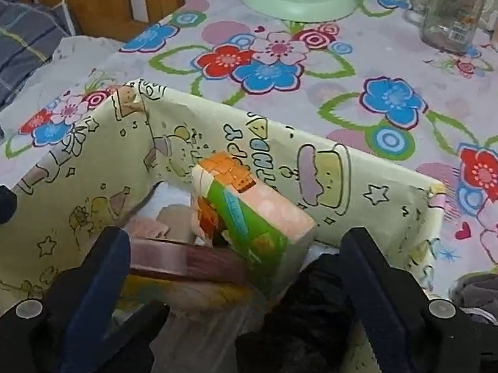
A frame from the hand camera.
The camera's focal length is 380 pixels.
[INFO] length of the yellow cartoon tissue pack at (259, 221): 3.1in
